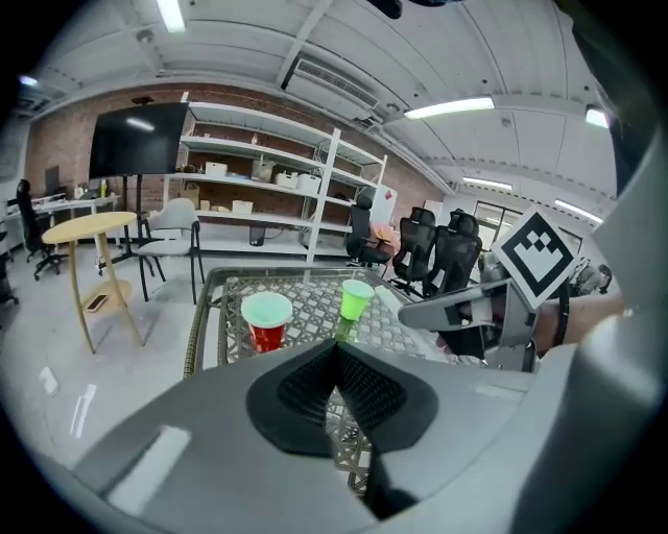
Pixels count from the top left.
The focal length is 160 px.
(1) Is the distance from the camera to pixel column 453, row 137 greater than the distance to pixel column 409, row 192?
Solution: No
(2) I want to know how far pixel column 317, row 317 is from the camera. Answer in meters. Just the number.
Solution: 0.36
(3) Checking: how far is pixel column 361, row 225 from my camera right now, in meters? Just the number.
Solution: 2.21
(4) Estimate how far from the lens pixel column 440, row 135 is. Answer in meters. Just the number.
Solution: 2.22
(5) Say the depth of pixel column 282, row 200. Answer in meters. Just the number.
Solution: 2.50
